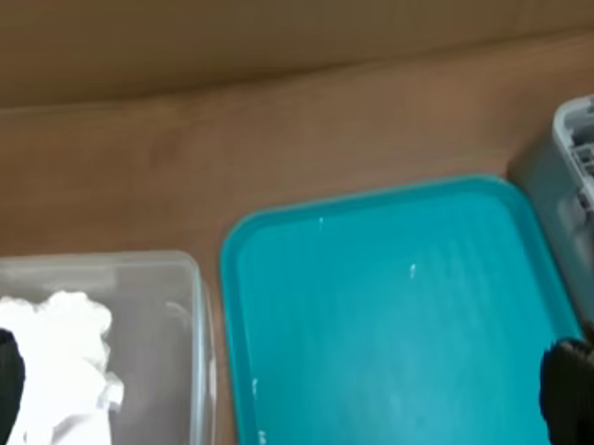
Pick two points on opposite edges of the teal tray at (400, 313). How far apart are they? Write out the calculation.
Physical size ≈ 30.5 cm
Edge pixels: (228, 342), (574, 316)
Size in the image = sqrt((574 - 228)^2 + (342 - 316)^2) = 347 px
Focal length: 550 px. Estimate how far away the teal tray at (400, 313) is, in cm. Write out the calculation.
Depth = focal length * physical size / size in the image = 550 * 30.5 / 347 = 48.3 cm
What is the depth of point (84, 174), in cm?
58.3
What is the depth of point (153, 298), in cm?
50.5
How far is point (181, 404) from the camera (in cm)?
47.0
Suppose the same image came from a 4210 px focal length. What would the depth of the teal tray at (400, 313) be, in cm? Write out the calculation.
Depth = focal length * physical size / size in the image = 4210 * 30.5 / 347 = 370.0 cm
